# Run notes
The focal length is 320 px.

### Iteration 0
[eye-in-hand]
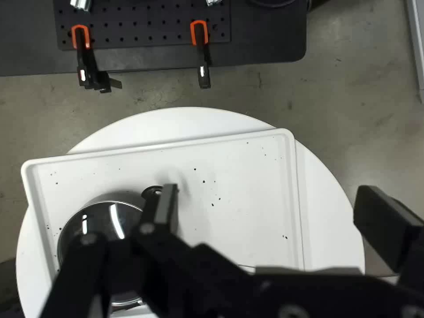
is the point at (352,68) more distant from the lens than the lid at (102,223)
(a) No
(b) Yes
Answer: b

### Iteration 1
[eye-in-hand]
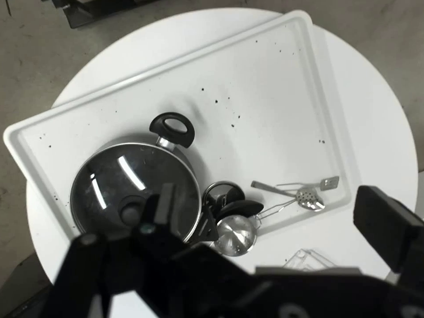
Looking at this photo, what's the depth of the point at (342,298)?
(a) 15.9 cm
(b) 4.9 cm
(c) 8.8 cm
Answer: c
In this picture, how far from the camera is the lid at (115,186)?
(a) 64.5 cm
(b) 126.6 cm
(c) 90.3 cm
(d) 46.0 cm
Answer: a
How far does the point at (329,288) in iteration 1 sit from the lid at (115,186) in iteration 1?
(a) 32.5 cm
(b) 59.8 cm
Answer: b
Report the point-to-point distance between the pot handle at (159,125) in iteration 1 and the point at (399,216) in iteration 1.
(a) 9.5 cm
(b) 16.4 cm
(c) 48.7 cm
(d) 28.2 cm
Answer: c
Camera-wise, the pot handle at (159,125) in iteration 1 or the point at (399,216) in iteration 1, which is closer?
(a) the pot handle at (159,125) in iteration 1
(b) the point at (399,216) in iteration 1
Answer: b
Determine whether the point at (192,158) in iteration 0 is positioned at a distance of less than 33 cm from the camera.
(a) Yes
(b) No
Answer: b
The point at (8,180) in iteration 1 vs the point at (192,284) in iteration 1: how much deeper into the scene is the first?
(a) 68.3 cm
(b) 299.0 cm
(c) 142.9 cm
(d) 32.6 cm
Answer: c
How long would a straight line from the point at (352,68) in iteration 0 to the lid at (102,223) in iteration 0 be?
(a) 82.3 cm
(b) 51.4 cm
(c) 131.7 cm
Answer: c
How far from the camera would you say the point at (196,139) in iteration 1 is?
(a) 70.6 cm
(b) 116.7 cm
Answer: a
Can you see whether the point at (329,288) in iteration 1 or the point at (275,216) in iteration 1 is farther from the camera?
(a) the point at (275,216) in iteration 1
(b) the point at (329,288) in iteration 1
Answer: a
